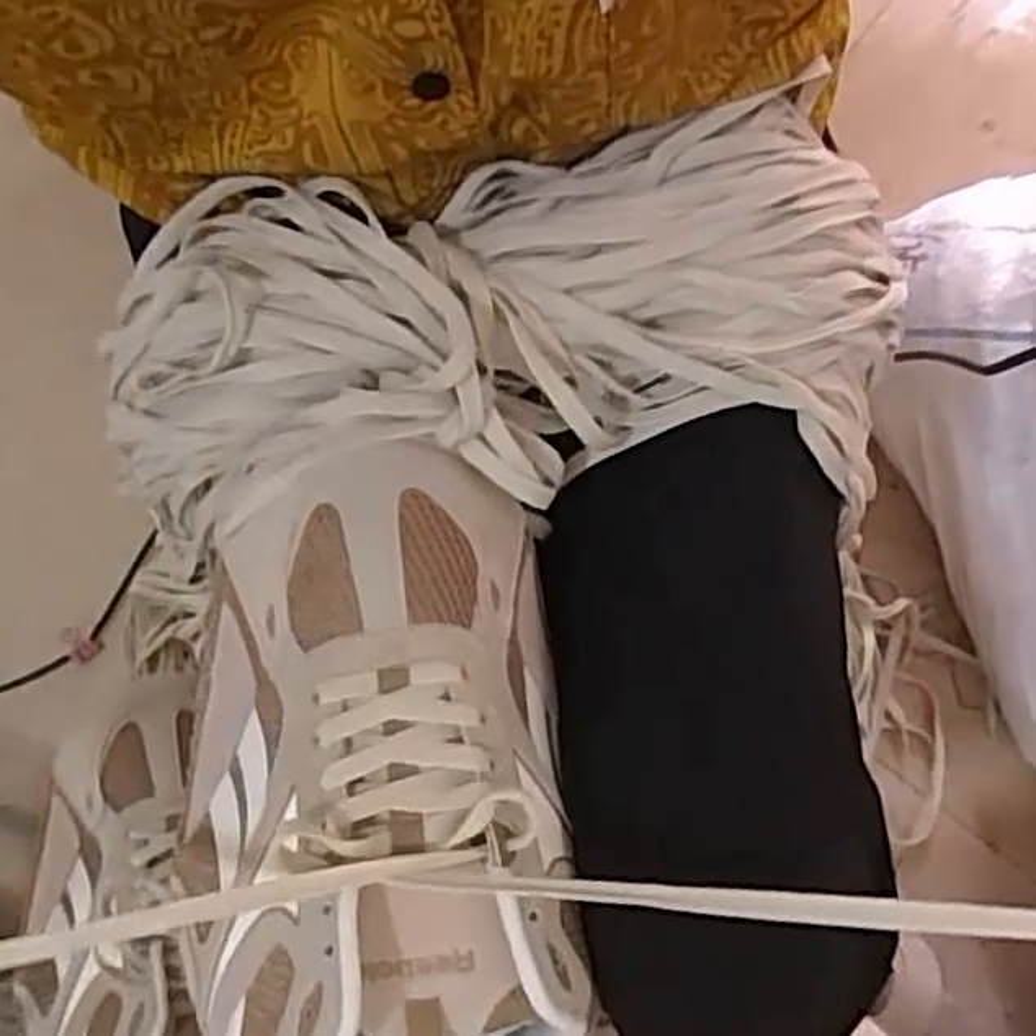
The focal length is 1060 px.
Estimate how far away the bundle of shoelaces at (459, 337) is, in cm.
41.1
